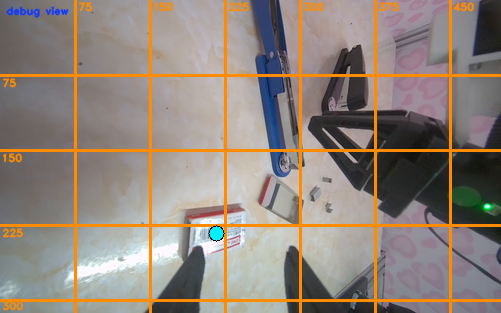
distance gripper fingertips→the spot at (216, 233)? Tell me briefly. The gap from the gripper tips to the spot at (216, 233) is around 0.09 m.
